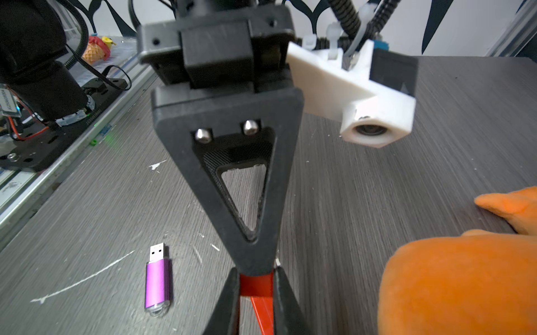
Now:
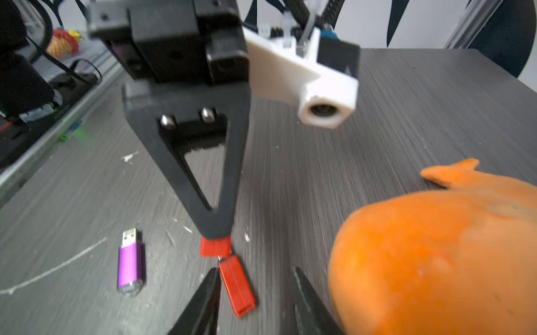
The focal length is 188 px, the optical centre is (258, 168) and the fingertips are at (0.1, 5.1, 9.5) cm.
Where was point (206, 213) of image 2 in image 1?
[245, 244]
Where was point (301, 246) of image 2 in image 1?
[338, 276]
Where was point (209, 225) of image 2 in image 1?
[247, 258]
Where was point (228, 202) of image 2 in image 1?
[270, 233]
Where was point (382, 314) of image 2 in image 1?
out of view
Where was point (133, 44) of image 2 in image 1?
[182, 67]
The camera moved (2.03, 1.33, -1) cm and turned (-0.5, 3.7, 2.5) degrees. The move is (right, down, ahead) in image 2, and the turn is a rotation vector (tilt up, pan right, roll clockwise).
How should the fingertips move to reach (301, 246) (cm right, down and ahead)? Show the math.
In image 1: (338, 276)
Lens distortion: small
Corrected for the turn = (338, 276) rotated by (0.5, -3.7, -2.5) degrees = (328, 268)
Shift in x = 328 - 301 = 27 px
Pixels from centre = 328 - 258 = 70 px
Depth = (focal length · move right - pixels from centre · move ahead) / shift = (188 · 2.03 - 70 · (-1)) / 27 = (381.64 - (-70)) / 27 = 451.64 / 27 = 16.7 cm
Right of the camera ≈ 3.8 cm
Down from the camera ≈ 6.5 cm
From the fingertips = (right, down, depth) - fingertips = (3.8, 6.5, 16.7) - (0.1, 5.1, 9.5) = (3.7, 1.4, 7.2) cm
Is that point where the fingertips would close? no
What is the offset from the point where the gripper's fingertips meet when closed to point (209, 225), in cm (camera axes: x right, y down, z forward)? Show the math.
In image 1: (247, 258)
Lens distortion: small
Corrected for the turn = (247, 258) rotated by (0.5, -3.7, -2.5) degrees = (239, 257)
Shift in y = 257 - 225 = 32 px
Pixels from centre = 257 - 168 = 89 px
Depth = (focal length · move down - pixels from centre · move ahead) / shift = (188 · 1.33 - 89 · (-1)) / 32 = (250.04 - (-89)) / 32 = 339.04 / 32 = 10.6 cm
Right of the camera ≈ -2.8 cm
Down from the camera ≈ 3.0 cm
From the fingertips = (right, down, depth) - fingertips = (-2.8, 3.0, 10.6) - (0.1, 5.1, 9.5) = (-2.9, -2.1, 1.1) cm
Is that point where the fingertips would close? no
